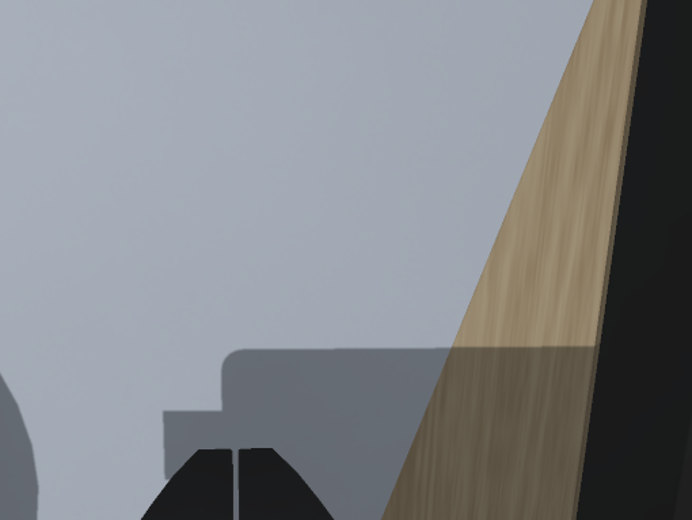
(1) For the hand to aim right at the point at x=272, y=42, up or down according to its camera? Reply in plain English.
Solution: Go up to aim at the point at x=272, y=42.
(2) How much does the wrist need to advance for the fingertips to be even with the point at x=272, y=42? Reply in plain English.
Solution: Estimated 0.4 inches.
